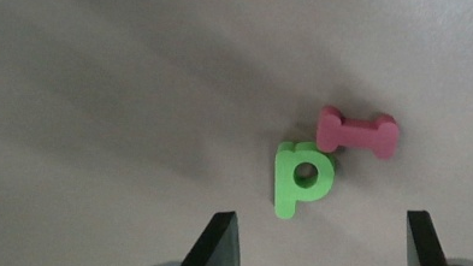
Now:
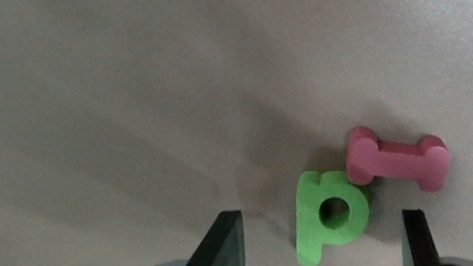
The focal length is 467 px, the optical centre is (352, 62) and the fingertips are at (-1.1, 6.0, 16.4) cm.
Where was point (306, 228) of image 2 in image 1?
[282, 187]
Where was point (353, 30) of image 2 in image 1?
[324, 18]
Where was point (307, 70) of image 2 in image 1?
[285, 53]
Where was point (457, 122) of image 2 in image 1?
[407, 102]
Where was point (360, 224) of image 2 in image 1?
[326, 184]
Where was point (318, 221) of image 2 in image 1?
[292, 181]
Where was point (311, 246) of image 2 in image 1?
[286, 202]
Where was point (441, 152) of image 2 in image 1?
[392, 127]
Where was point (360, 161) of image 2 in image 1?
[327, 133]
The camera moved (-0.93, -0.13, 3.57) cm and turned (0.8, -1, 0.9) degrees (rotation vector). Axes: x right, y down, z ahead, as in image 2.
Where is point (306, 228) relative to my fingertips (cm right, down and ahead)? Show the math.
In image 1: (282, 187)
Lens distortion: small
With the camera's turn undone = (282, 187) rotated by (-0.8, 1, -0.9) degrees = (292, 195)
Shift in y = 195 − 228 = -33 px
Pixels from centre = 195 − 62 = 133 px
Depth = (focal length × move down − pixels from centre × move ahead) ÷ shift = (467 × (-0.13) − 133 × 3.57) ÷ (-33) = (-60.71 − 474.81) ÷ (-33) = -535.52 ÷ (-33) = 16.2 cm
Right of the camera = (x − centre x) × depth ÷ focal length = (306 − 352) × 16.2 ÷ 467 = -1.6 cm
Down from the camera = (y − centre y) × depth ÷ focal length = (228 − 62) × 16.2 ÷ 467 = 5.8 cm
From the fingertips = (right, down, depth) − fingertips = (-1.6, 5.8, 16.2) − (-1.1, 6.0, 16.4) = (-0.5, -0.2, -0.2) cm
Is that point where the fingertips would close? yes
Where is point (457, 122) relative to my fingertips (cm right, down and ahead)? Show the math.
In image 1: (407, 102)
Lens distortion: small
With the camera's turn undone = (407, 102) rotated by (-0.8, 1, -0.9) degrees = (416, 108)
Shift in x = 416 − 457 = -41 px
Pixels from centre = 416 − 352 = 64 px
Depth = (focal length × move right − pixels from centre × move ahead) ÷ shift = (467 × (-0.93) − 64 × 3.57) ÷ (-41) = (-434.31 − 228.48) ÷ (-41) = -662.79 ÷ (-41) = 16.2 cm
Right of the camera = (x − centre x) × depth ÷ focal length = (457 − 352) × 16.2 ÷ 467 = 3.6 cm
Down from the camera = (y − centre y) × depth ÷ focal length = (122 − 62) × 16.2 ÷ 467 = 2.1 cm
From the fingertips = (right, down, depth) − fingertips = (3.6, 2.1, 16.2) − (-1.1, 6.0, 16.4) = (4.7, -3.9, -0.2) cm
Is that point where the fingertips would close? no
